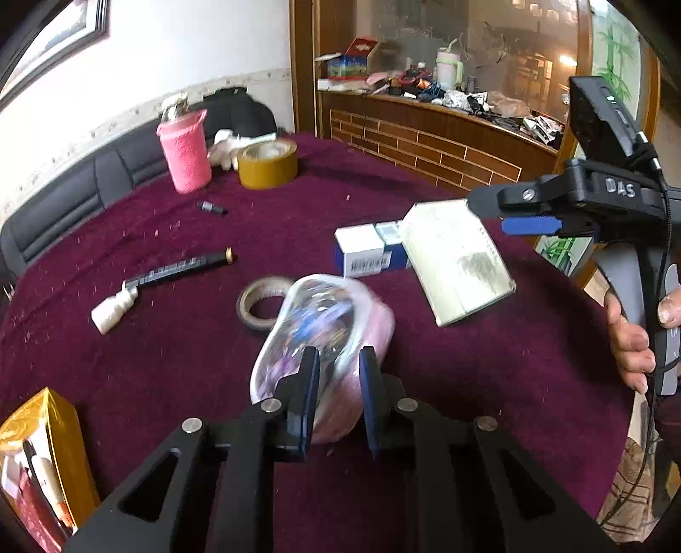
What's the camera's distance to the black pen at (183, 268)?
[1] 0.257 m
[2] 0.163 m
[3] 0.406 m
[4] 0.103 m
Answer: [1]
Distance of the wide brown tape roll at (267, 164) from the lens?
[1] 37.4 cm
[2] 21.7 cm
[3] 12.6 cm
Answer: [1]
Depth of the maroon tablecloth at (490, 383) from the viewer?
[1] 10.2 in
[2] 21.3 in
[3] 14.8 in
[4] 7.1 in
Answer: [4]
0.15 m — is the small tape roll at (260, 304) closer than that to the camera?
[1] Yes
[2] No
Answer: [2]
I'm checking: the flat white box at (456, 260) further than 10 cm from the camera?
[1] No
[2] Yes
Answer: [2]
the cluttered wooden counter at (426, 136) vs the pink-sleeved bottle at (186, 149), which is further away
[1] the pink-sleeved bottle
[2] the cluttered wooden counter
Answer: [2]
